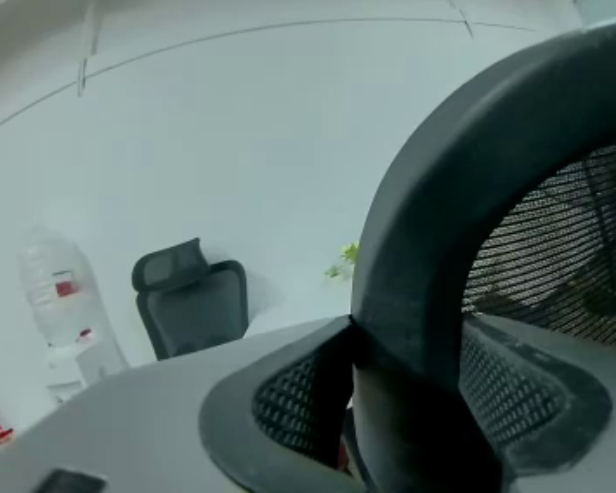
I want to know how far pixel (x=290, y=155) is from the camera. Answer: ~1.31m.
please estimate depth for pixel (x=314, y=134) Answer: ~1.31m.
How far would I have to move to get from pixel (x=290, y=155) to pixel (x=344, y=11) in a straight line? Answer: ~1.08m.
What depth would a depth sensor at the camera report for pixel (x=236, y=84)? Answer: ~1.31m.
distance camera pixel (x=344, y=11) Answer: ~1.32m.
